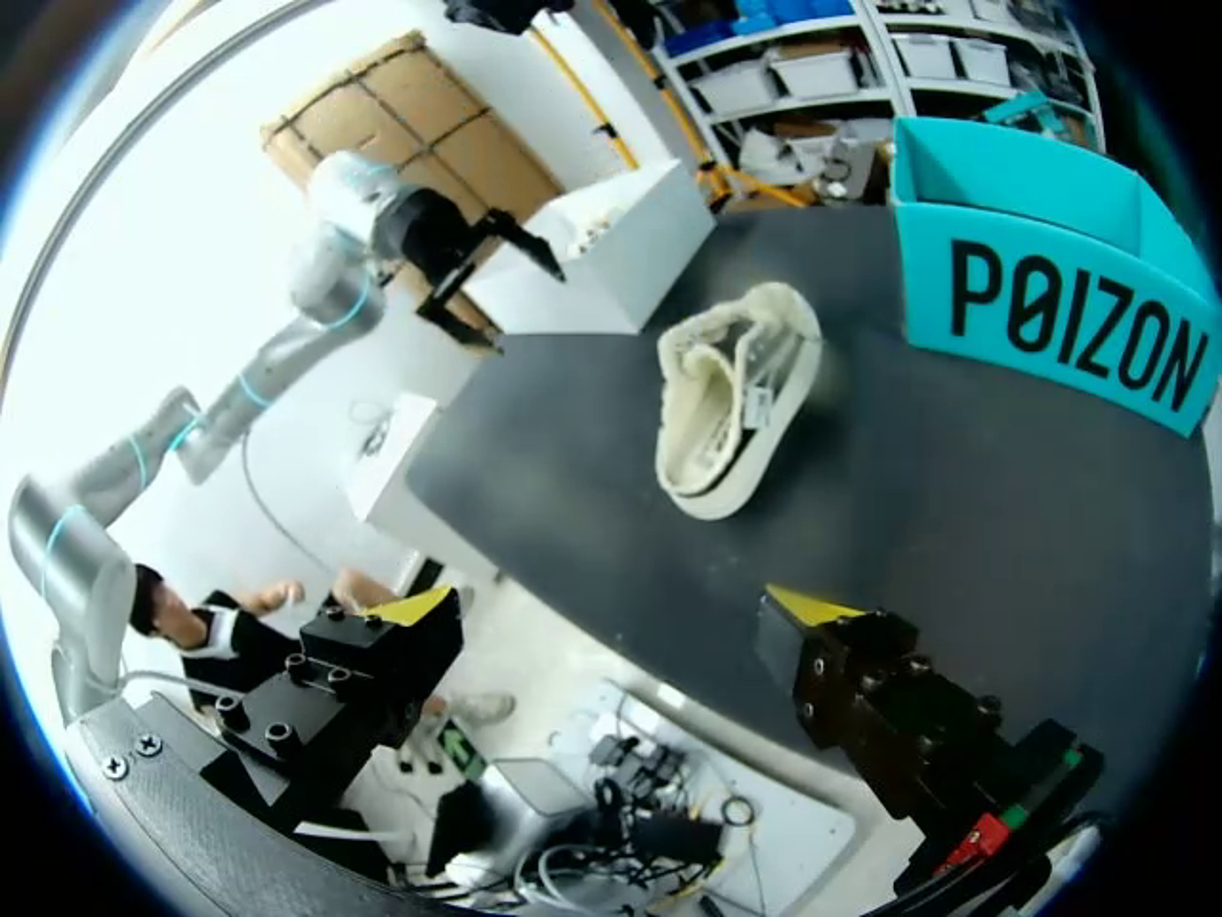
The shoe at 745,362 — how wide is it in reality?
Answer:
I'd estimate 5.3 inches.
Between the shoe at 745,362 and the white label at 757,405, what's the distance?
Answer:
Best guess: 1.7 inches.
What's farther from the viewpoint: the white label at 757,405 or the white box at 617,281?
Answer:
Looks like the white box.
